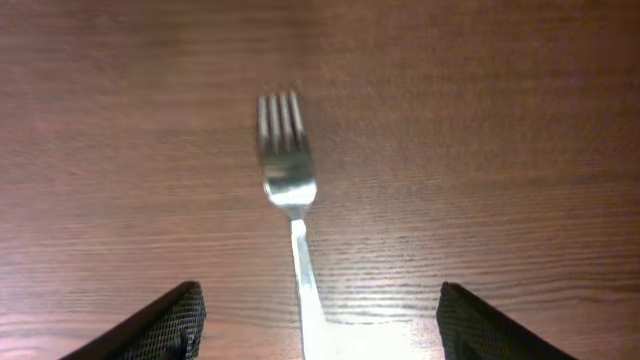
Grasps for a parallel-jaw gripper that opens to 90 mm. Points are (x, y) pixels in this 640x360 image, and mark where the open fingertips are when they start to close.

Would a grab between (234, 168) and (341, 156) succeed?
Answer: Yes

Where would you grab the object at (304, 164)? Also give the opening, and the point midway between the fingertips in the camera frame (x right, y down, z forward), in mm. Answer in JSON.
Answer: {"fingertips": [[244, 169], [330, 154]], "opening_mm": 49, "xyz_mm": [-16, -9, 184]}

